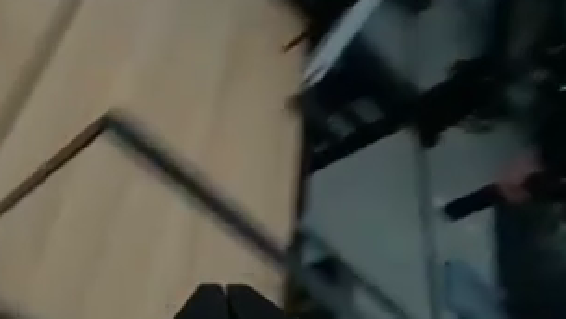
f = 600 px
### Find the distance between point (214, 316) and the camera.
about 3.4 in

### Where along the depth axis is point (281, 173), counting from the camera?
about 22.7 in

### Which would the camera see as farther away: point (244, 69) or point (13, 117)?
point (244, 69)

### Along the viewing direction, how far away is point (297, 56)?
about 27.8 in

